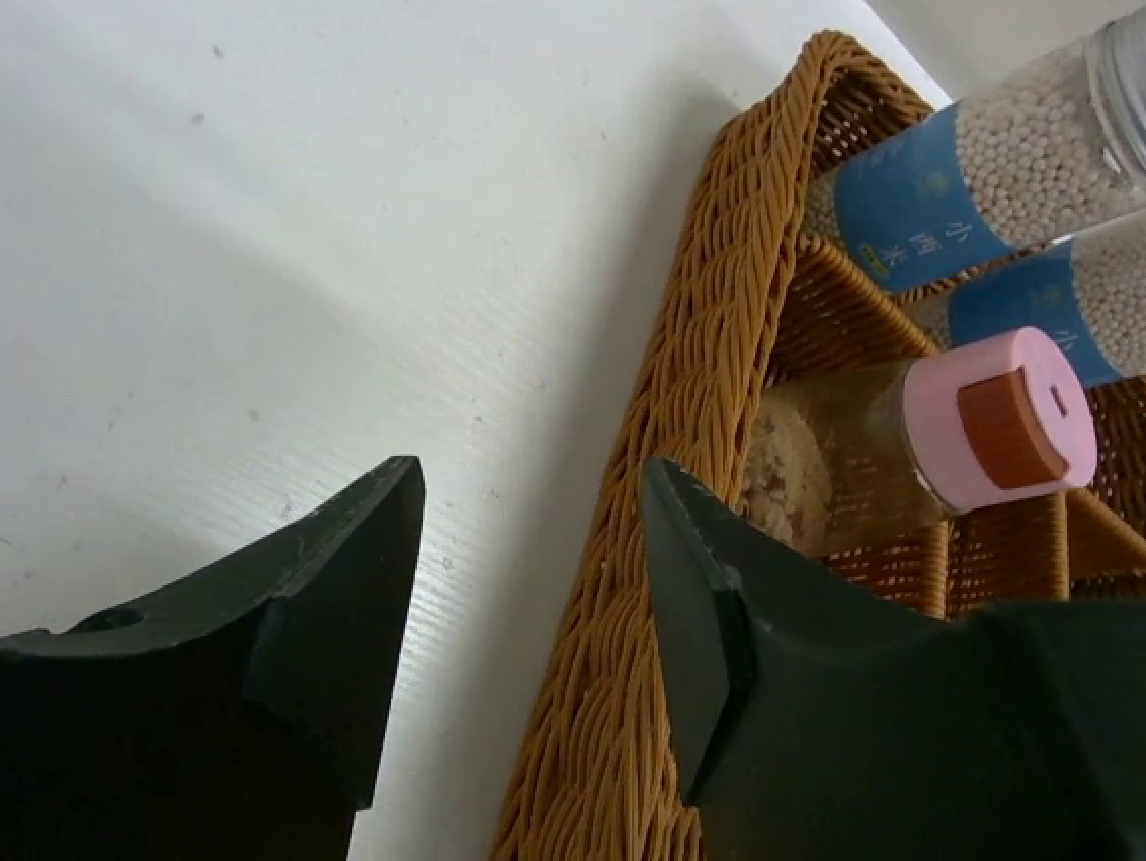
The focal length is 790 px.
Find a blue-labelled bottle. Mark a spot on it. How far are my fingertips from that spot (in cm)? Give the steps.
Where the fingertips would meet: at (528, 474), depth ~ 14.9 cm
Blue-labelled bottle: at (1098, 130), depth ~ 23.6 cm
Ahead = object depth - fingertip depth = 23.6 - 14.9 = 8.7 cm
Right of the fingertips ~ 16.9 cm
Down from the fingertips ~ -9.4 cm
Distance = sqrt(ahead**2 + right**2 + down**2) = sqrt(8.7**2 + 16.9**2 + (-9.4)**2) = 21.2 cm
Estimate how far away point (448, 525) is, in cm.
23.1
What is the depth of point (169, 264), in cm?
20.6
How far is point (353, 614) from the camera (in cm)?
10.8
